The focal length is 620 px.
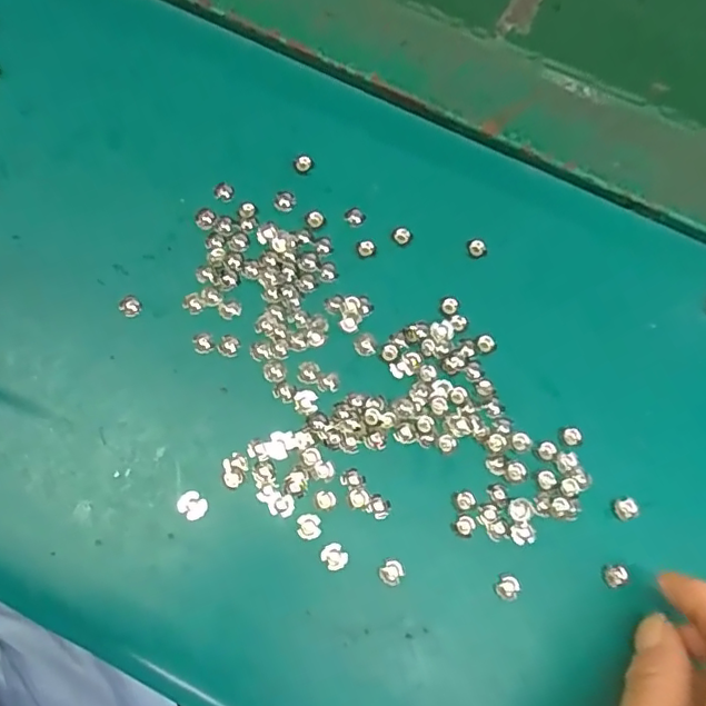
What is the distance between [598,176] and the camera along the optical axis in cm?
34.3

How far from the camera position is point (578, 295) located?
32.7 cm

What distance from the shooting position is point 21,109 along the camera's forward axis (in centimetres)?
30.7

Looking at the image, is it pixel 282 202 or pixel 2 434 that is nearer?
pixel 2 434

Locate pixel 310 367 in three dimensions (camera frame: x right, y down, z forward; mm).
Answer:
(-23, 8, 293)

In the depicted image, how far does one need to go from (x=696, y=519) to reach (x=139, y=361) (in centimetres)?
26.1

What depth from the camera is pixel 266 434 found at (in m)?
0.28

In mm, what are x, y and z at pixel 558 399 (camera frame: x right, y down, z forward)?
(91, 24, 307)

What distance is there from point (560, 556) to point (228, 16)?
1.028 feet

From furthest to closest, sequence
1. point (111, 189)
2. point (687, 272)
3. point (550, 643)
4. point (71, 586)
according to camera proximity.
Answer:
point (687, 272), point (111, 189), point (550, 643), point (71, 586)

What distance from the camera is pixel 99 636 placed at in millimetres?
242

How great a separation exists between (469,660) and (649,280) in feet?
0.65

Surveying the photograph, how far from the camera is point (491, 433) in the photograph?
0.967 feet

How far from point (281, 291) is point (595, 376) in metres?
0.15

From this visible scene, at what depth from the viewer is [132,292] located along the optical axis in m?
0.29

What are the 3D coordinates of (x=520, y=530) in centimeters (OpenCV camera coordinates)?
(7.1, 8.0, 28.3)

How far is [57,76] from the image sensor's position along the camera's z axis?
1.024 ft

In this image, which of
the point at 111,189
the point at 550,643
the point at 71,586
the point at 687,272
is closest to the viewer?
the point at 71,586

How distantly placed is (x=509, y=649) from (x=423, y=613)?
38mm

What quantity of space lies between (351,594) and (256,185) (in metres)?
0.20

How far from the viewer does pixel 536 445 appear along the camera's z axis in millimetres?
296

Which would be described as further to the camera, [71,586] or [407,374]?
[407,374]

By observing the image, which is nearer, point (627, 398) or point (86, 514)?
point (86, 514)
